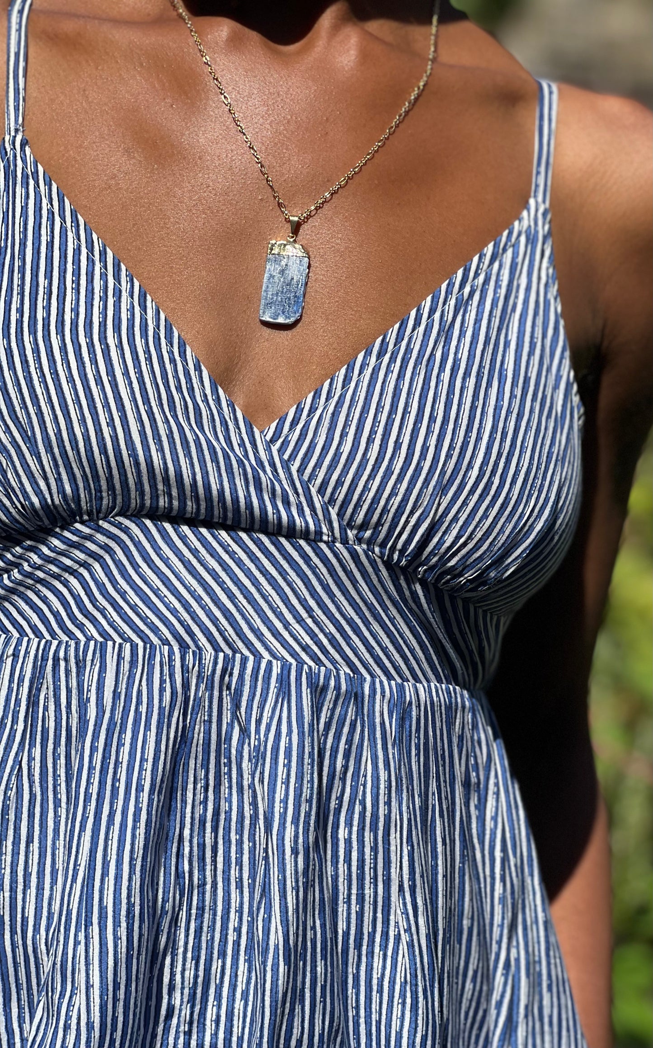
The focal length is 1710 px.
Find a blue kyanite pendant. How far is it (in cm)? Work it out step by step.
Position in the image: (284, 281)
Edge pixels: (278, 323), (291, 219)
Apparent span = √((291 − 278)² + (323 − 219)²) = 105 px
Real span ≈ 5.0 cm
Distance = focal length × real span ÷ apparent span = 1710 × 5.0 ÷ 105 = 81.4 cm
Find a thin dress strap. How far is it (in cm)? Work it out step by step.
Position in the image: (544, 140)
Edge pixels: (541, 202), (547, 80)
Apparent span = √((547 − 541)² + (202 − 80)²) = 122 px
Real span ≈ 6.3 cm
Distance = focal length × real span ÷ apparent span = 1710 × 6.3 ÷ 122 = 88.3 cm
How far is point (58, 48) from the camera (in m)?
0.821
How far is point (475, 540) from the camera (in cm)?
81.8
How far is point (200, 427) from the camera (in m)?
0.781
